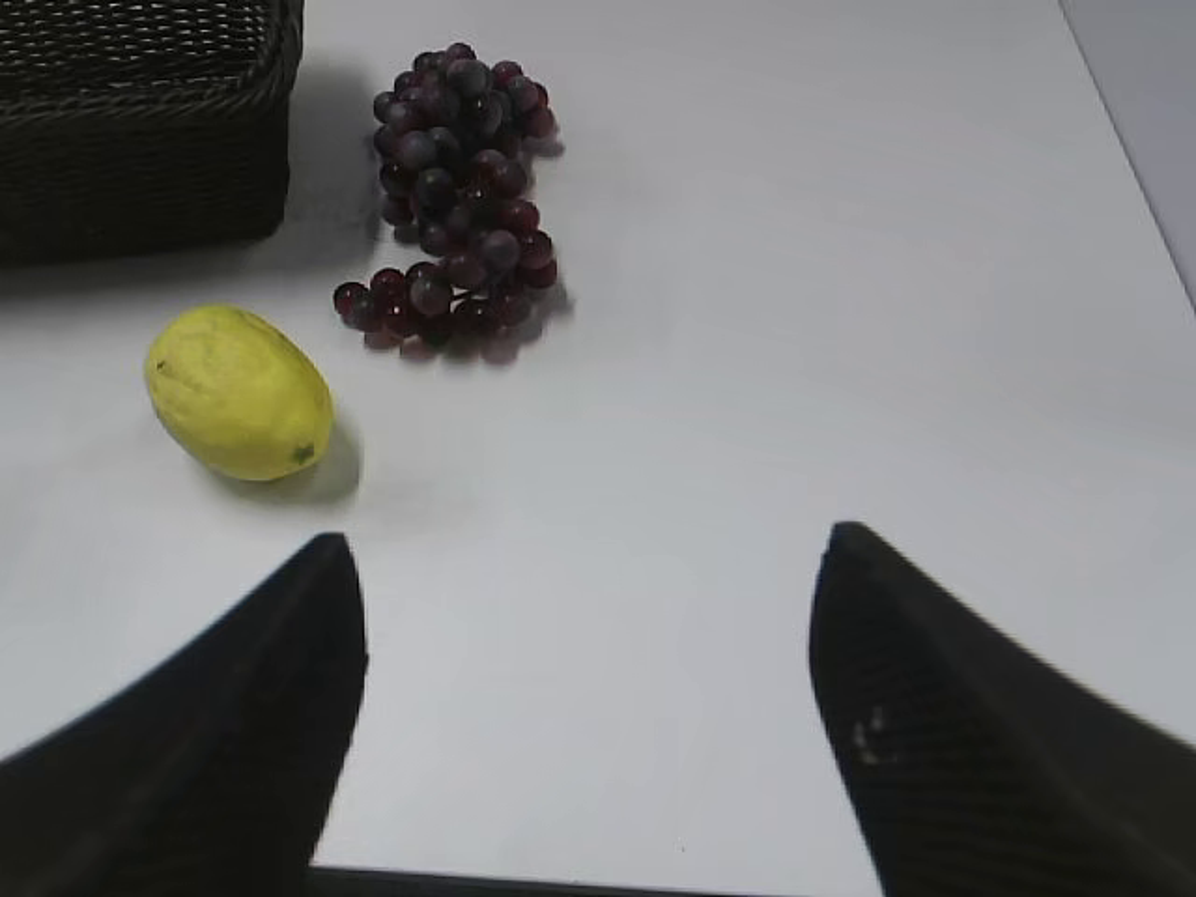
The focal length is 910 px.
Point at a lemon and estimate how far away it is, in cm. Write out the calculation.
Location: (236, 393)
Edges: (168, 325), (313, 470)
Apparent size = √((313 - 168)² + (470 - 325)²) = 205 px
True size ≈ 8.2 cm
Distance from the camera = focal length · true size / apparent size = 910 · 8.2 / 205 = 36.4 cm
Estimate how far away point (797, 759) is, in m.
0.336
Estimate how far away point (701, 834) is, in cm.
32.0
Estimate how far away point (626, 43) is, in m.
0.604
